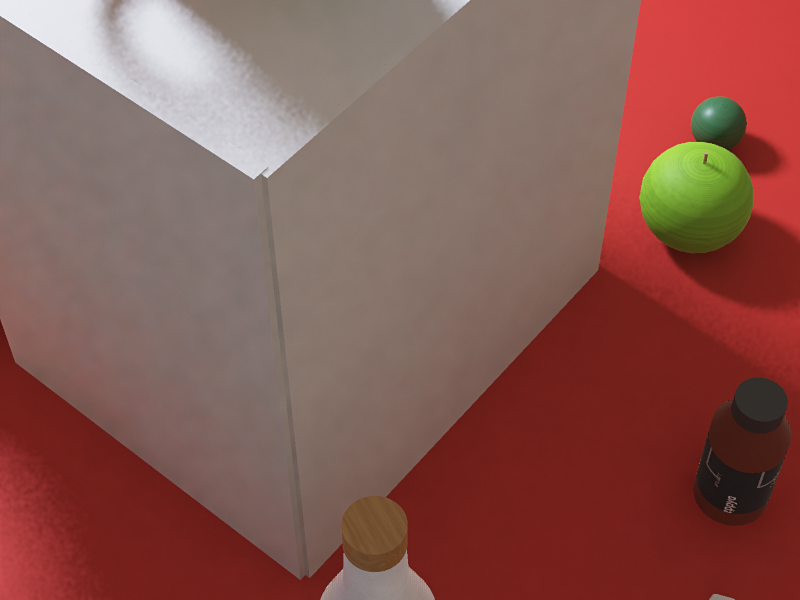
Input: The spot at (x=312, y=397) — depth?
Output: 82.0cm.
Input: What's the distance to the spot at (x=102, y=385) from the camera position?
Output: 96.5cm.
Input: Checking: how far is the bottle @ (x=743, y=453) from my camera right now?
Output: 91.7cm.
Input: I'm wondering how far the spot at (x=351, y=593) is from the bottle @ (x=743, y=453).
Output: 28.1cm.
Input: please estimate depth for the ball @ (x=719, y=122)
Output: 113.1cm.
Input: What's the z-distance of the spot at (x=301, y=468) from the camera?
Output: 85.8cm.
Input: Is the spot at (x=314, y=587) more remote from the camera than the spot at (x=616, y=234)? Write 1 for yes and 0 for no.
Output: 0
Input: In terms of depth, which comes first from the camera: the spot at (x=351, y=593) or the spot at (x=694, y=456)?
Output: The spot at (x=351, y=593).
